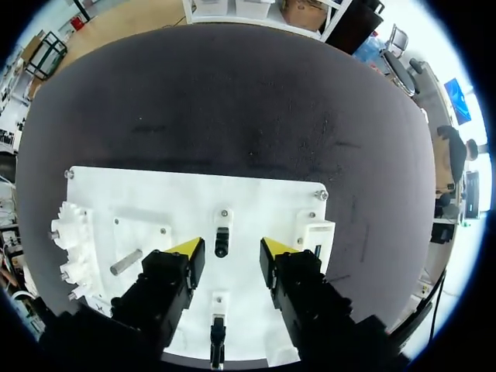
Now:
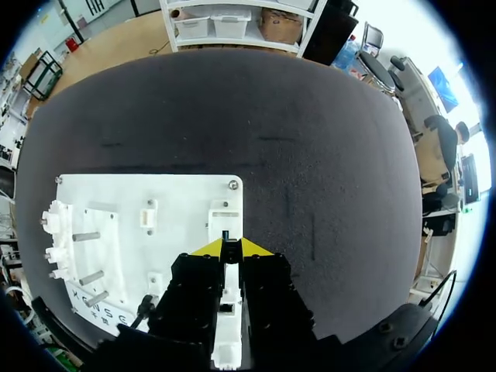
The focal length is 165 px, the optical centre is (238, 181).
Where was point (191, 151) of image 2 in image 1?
[271, 149]
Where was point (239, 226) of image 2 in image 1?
[330, 240]
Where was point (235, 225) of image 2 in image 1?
[327, 239]
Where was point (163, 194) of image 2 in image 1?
[240, 203]
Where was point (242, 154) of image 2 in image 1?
[323, 159]
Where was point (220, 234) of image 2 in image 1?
[314, 249]
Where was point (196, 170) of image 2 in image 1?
[277, 173]
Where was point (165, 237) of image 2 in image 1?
[240, 253]
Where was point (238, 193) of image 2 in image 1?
[324, 203]
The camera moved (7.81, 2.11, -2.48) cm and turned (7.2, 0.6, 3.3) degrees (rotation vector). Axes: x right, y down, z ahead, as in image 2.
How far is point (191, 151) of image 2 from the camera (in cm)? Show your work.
Match in image 1: (271, 149)
Lens distortion: small
Corrected for the turn = (271, 149) rotated by (-7.2, -0.6, -3.3) degrees = (267, 168)
Shift in x = 267 − 191 = 76 px
Pixels from centre = 267 − 238 = 29 px
Depth = (focal length × move right − pixels from centre × move ahead) ÷ shift = (165 × 7.81 − 29 × (-2.48)) ÷ 76 = (1288.65 − (-71.92)) ÷ 76 = 1360.57 ÷ 76 = 17.9 cm
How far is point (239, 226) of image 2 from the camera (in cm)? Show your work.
Match in image 1: (330, 240)
Lens distortion: too large to triangulate
Estimated depth ≈ 13.5 cm
